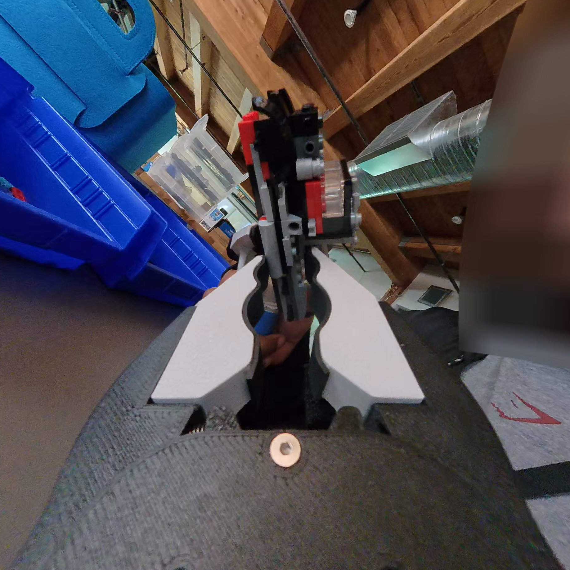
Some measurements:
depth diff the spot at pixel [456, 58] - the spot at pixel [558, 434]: 1.892 m
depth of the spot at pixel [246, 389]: 0.073 m
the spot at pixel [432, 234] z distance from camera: 4.156 m
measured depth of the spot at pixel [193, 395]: 0.065 m
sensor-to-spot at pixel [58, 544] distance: 0.042 m
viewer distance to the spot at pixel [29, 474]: 0.110 m
